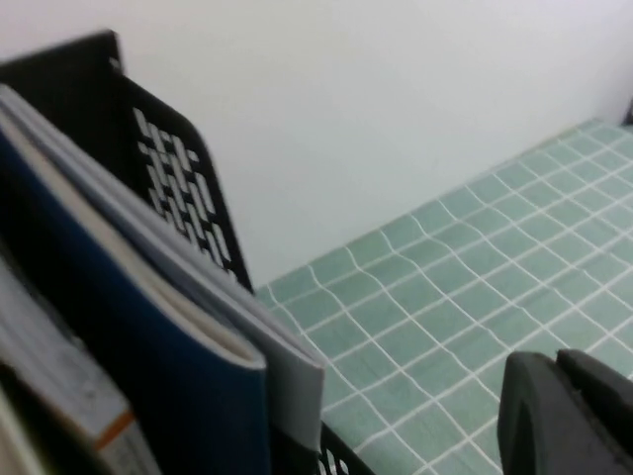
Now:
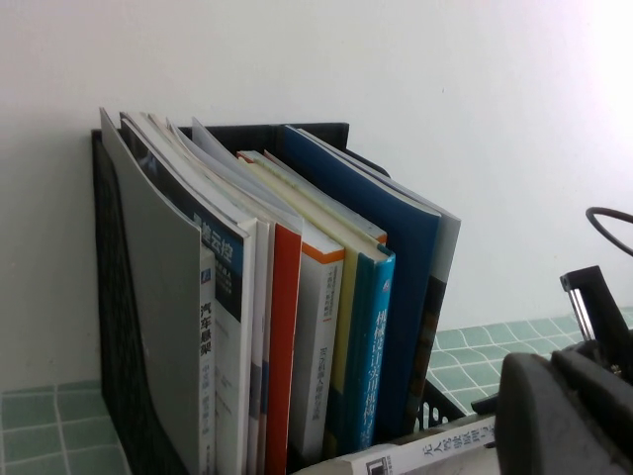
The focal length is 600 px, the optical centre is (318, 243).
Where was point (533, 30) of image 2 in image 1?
out of view
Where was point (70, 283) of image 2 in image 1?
out of view
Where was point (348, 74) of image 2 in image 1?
out of view
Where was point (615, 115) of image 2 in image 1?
out of view
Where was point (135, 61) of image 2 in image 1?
out of view
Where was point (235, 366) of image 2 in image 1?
out of view
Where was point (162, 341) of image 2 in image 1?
out of view
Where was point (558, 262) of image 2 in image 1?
[496, 124]
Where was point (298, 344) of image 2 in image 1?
out of view
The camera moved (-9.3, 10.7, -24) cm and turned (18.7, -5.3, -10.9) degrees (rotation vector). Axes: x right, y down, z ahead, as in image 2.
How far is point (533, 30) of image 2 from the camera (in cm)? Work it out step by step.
In image 1: out of view, so can't triangulate
Depth: about 68.8 cm
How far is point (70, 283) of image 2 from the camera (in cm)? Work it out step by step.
In image 1: out of view, so can't triangulate
Depth: about 56.5 cm
